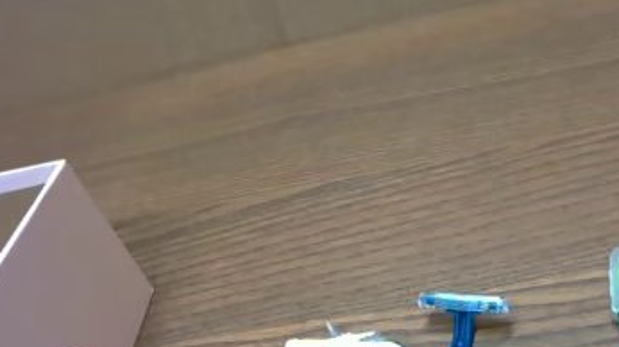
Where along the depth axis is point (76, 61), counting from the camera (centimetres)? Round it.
Point (76, 61) sits about 65 centimetres away.
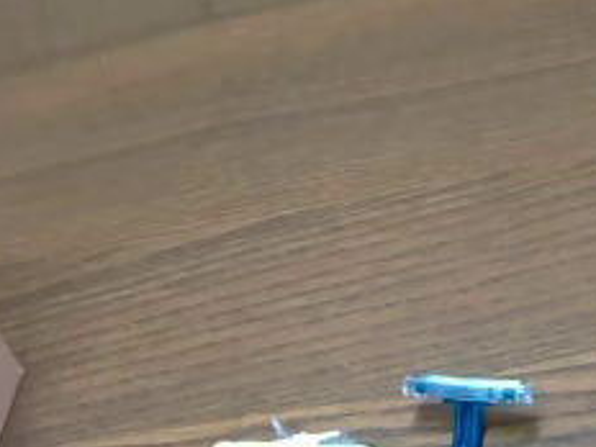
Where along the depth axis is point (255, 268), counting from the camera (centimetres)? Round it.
Point (255, 268) sits about 39 centimetres away.
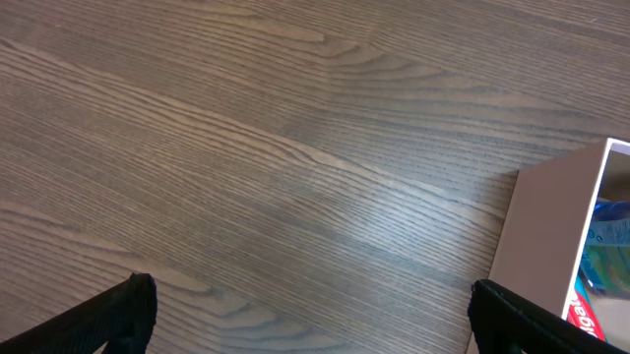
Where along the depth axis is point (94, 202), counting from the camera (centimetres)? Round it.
Point (94, 202) sits about 33 centimetres away.
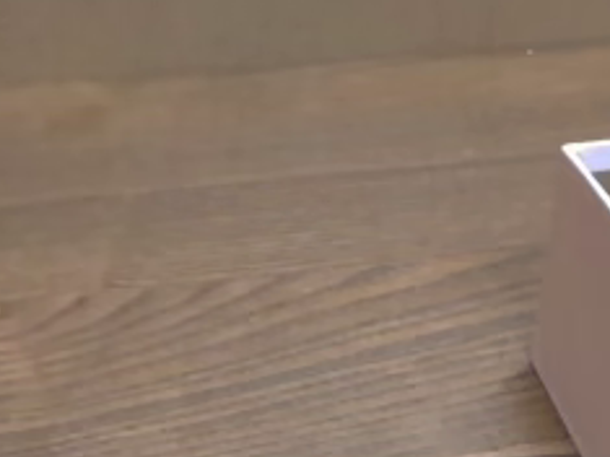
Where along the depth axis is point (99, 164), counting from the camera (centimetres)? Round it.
Point (99, 164) sits about 51 centimetres away.
